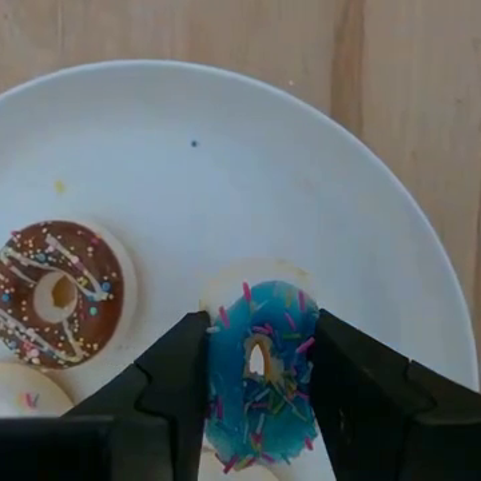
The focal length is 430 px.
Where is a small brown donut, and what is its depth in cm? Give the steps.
Pixel: (58, 279)
Edge pixels: (54, 368), (64, 221)
Apparent span = √((64 − 54)² + (368 − 221)²) = 147 px
True span ≈ 4.5 cm
Depth = focal length × true span ÷ apparent span = 430 × 4.5 ÷ 147 = 13.2 cm
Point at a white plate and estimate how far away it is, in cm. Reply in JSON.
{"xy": [198, 161], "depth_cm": 14.1}
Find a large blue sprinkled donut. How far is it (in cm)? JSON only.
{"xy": [259, 426], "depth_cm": 9.5}
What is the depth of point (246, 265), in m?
0.141
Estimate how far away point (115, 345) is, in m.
0.136
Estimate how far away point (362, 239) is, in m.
0.130
